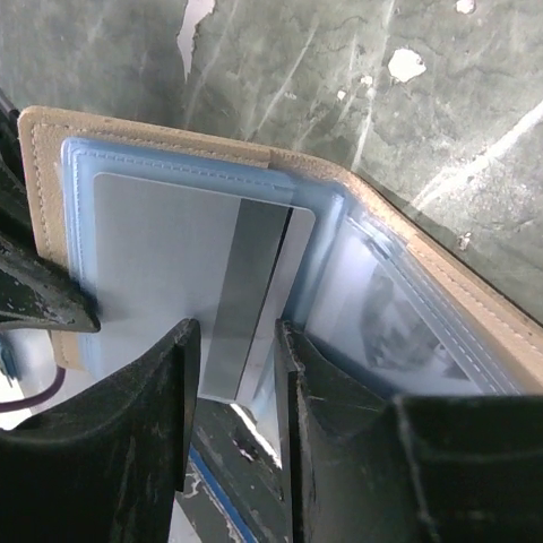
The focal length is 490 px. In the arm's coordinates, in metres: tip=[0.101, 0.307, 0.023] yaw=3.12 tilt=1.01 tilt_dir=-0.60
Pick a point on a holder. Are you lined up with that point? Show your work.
Holder: at (470, 307)
Spot straight below the gripper: (237, 330)
Gap right in the picture ≈ 0.064 m
Gap up in the picture ≈ 0.030 m
Picture right, in the arm's axes = (cos(yaw), sin(yaw)) = (cos(3.12), sin(3.12)) = (-1.000, 0.022)
Picture up, in the arm's axes = (-sin(yaw), cos(yaw)) = (-0.022, -1.000)
Move = gap right × picture right + gap up × picture up = 0.064 × (-1.000, 0.022) + 0.030 × (-0.022, -1.000) = (-0.065, -0.029) m
Target = tip + move = (0.101, 0.307) + (-0.065, -0.029) = (0.036, 0.278) m
Distance to move = √((-0.065)² + (-0.029)²) = 0.071 m
Lined up (within 0.02 m)? 0.071 ≥ 0.02, so no
